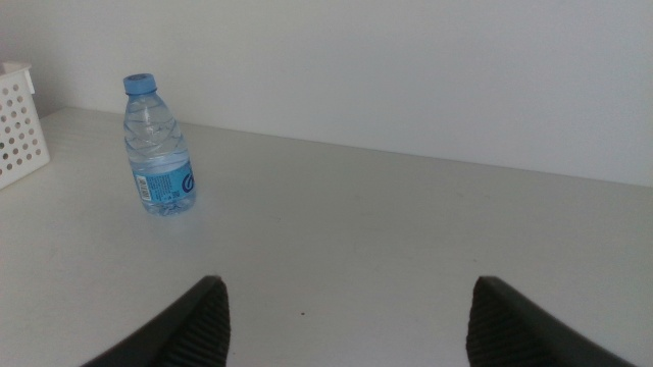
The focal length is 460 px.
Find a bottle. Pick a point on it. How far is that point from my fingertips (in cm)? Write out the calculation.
Where the fingertips would meet: at (348, 310), depth ≈ 11.9 cm
Bottle: at (155, 143), depth ≈ 51.8 cm
Forward = object depth - fingertip depth = 51.8 - 11.9 = 39.9 cm
Right of the fingertips ≈ -19.1 cm
Down from the fingertips ≈ -8.0 cm
Straight-line distance = √(forward² + right² + down²) = √(39.9² + (-19.1)² + (-8.0)²) = 45.0 cm
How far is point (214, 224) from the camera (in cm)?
55.0
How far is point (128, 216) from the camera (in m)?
0.57
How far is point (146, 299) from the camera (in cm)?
44.0
